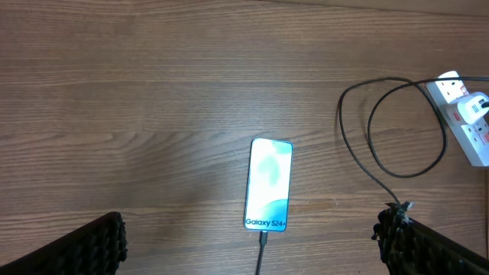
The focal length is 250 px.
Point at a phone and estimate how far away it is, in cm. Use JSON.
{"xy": [270, 160], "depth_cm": 44.4}
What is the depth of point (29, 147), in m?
0.39
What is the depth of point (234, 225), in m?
0.43
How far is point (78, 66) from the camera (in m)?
0.42
